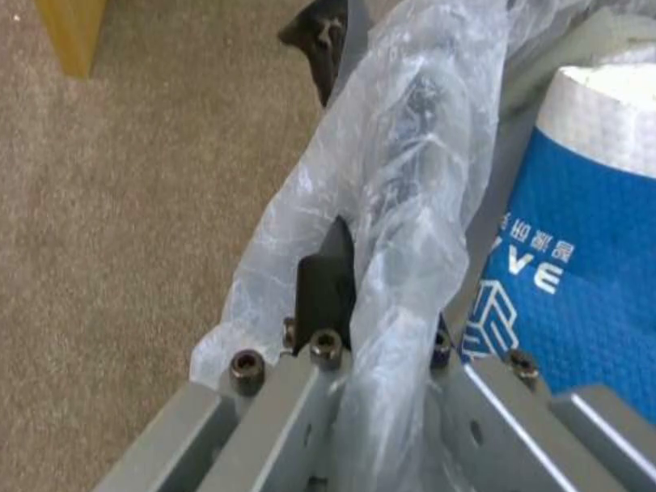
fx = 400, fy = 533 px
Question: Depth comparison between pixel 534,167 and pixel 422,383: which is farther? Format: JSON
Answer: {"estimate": "pixel 534,167"}

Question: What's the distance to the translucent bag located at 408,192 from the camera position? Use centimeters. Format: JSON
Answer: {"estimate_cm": 10.7}

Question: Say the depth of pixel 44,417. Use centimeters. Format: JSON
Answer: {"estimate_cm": 33.2}

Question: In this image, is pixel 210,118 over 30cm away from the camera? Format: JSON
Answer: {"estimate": true}

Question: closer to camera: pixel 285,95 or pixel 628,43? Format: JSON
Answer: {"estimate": "pixel 628,43"}

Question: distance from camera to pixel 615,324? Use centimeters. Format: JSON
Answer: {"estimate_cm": 13.6}

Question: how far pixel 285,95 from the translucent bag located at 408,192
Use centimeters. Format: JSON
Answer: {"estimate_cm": 40.1}

